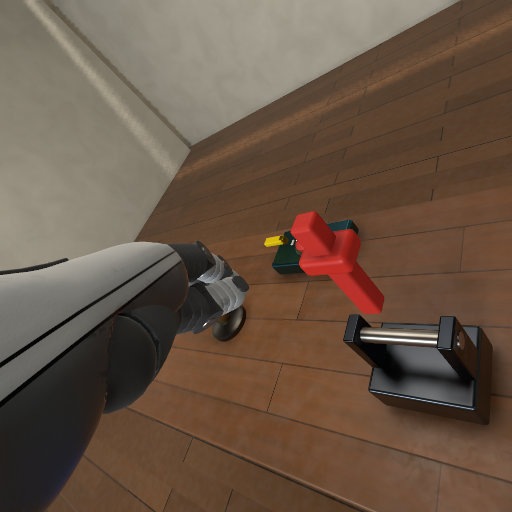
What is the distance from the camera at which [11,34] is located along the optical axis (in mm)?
4235

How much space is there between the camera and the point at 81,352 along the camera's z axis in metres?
0.066

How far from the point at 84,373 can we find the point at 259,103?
17.141 feet

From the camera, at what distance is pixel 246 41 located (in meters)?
4.187

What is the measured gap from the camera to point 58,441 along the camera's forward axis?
6.0 centimetres

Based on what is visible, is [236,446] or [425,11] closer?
[236,446]

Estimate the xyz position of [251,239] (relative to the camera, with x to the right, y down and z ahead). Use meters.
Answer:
(-0.019, -0.071, 1.547)

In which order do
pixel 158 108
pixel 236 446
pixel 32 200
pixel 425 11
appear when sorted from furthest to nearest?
1. pixel 158 108
2. pixel 32 200
3. pixel 425 11
4. pixel 236 446

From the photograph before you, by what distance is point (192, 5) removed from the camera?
405.6 cm

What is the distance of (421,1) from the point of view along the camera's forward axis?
10.769 feet

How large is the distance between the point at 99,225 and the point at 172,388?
3.978 meters

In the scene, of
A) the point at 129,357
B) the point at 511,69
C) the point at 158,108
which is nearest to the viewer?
the point at 129,357

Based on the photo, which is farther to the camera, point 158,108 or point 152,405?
point 158,108

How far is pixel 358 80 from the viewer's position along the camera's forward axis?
139.09 inches

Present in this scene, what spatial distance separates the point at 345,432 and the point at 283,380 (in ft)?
0.774

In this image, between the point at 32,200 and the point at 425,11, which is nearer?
the point at 425,11

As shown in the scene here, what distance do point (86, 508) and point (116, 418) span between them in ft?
1.912

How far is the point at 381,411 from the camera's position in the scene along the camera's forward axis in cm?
78.4

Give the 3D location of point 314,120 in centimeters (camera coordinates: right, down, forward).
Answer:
(59.4, -137.6, 363.9)

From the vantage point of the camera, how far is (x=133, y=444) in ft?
8.179

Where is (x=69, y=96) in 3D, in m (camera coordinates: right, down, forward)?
(-2.414, -2.064, 4.637)

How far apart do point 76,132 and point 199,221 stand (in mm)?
2190

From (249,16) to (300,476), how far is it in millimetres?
4426
